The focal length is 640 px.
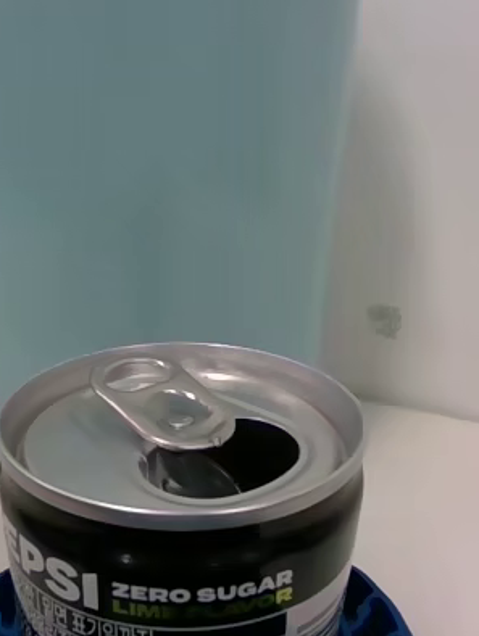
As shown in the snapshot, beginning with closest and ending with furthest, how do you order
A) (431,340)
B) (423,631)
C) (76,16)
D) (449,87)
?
(76,16), (423,631), (449,87), (431,340)

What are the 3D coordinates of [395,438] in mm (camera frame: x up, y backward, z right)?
(-62, -331, 80)

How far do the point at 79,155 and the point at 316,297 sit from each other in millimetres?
105

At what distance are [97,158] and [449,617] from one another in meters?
0.20

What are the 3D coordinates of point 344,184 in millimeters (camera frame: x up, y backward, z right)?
(65, -320, 50)

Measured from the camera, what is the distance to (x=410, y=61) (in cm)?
28.9

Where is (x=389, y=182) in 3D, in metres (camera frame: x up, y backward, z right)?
(0.063, -0.312, 0.070)

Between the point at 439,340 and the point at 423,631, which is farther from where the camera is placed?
the point at 439,340

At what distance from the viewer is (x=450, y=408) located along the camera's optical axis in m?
0.35

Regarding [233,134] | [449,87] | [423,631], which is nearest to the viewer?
[233,134]

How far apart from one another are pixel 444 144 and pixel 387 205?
3.6cm

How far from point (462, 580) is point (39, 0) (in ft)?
0.80

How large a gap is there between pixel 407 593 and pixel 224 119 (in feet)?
0.61

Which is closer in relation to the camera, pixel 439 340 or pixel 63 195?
pixel 63 195

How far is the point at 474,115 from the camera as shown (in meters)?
0.29

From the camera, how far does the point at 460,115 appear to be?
29.1cm

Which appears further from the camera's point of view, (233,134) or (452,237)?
(452,237)

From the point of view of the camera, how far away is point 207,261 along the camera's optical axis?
191mm

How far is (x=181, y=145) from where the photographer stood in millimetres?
172

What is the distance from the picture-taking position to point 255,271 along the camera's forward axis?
0.662ft

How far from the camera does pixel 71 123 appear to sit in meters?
0.16

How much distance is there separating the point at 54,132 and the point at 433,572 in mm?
213

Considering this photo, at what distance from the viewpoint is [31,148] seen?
169 mm
